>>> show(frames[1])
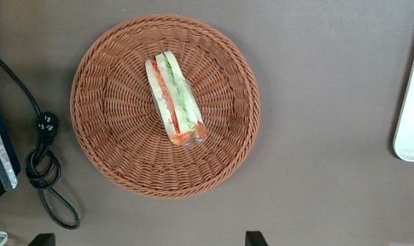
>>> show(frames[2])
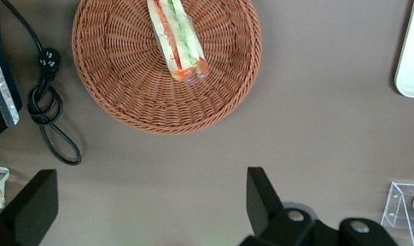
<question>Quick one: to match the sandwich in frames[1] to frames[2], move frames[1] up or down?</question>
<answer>up</answer>
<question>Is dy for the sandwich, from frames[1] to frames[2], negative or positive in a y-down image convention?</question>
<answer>negative</answer>
